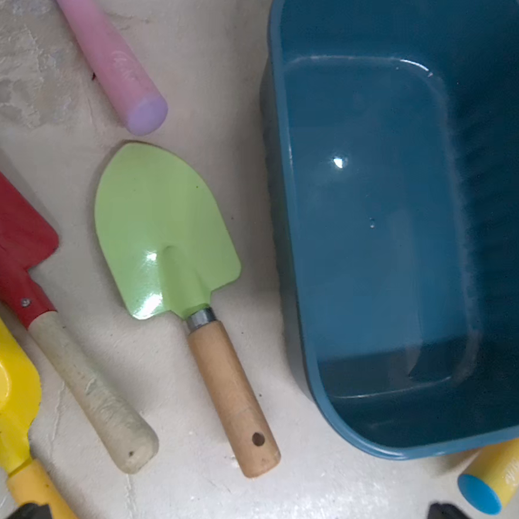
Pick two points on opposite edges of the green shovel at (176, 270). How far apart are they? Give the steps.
Real size ≈ 18.9 cm
Edge pixels: (125, 144), (260, 474)
Apparent size = √((260 − 125)² + (474 − 144)²) = 357 px
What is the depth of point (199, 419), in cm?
23.3
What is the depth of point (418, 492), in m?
0.257
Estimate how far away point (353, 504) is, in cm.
24.8
